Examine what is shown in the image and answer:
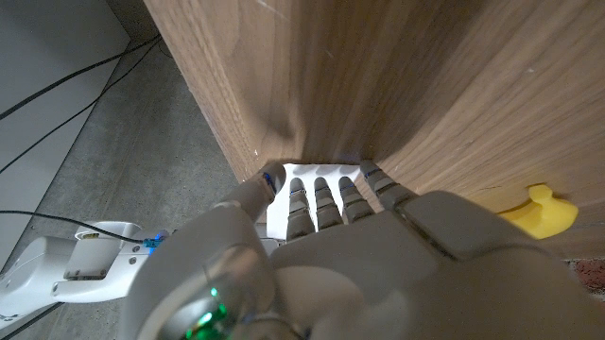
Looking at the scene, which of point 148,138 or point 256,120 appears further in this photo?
point 148,138

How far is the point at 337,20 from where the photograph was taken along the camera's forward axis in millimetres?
101

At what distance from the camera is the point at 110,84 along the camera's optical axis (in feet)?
3.64

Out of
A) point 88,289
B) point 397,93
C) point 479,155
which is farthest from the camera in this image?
point 88,289

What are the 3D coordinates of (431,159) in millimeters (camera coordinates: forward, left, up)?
(198, -126, 14)

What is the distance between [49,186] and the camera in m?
1.02

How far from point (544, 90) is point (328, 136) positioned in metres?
0.13

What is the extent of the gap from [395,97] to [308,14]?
0.07 m

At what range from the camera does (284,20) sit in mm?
104

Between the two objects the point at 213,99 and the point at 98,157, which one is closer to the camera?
the point at 213,99

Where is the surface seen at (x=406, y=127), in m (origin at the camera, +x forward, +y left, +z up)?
(0.163, -0.084, 0.034)

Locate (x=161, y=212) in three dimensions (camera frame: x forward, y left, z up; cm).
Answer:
(96.8, 62.8, -15.3)

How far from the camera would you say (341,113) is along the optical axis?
157mm

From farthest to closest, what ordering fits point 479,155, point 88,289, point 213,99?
point 88,289 → point 479,155 → point 213,99

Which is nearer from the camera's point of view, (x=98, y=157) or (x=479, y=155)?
(x=479, y=155)

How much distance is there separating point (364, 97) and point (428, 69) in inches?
1.47

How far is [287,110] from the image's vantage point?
6.30 inches

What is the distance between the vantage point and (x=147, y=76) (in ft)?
3.66

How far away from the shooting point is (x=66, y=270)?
0.25 metres

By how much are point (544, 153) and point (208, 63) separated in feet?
0.88

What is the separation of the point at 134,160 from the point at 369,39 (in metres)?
1.25

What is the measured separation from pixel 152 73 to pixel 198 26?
1310 mm

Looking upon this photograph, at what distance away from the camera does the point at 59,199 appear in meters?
1.01
